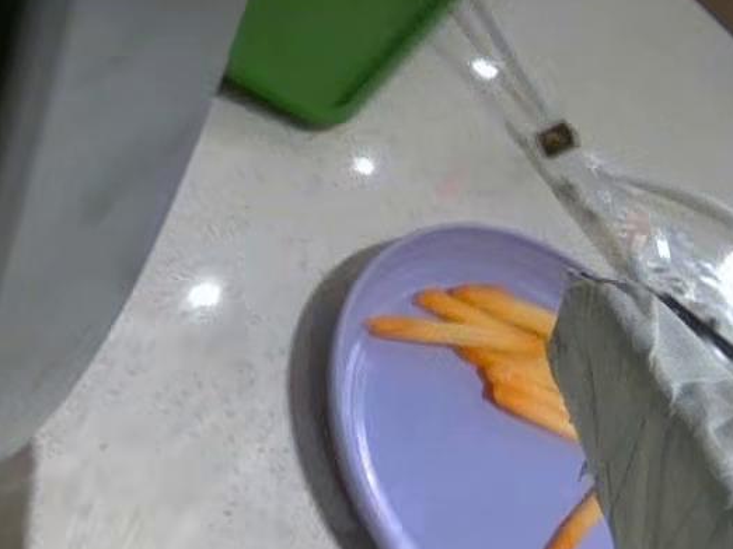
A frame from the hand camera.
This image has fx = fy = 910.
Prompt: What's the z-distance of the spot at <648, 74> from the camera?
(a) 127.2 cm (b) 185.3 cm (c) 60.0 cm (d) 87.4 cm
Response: (c)

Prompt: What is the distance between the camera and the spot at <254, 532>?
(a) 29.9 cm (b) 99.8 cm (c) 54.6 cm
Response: (a)

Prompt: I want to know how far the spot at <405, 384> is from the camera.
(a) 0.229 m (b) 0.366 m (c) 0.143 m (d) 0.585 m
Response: (b)

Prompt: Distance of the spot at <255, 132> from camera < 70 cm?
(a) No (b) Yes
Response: (b)

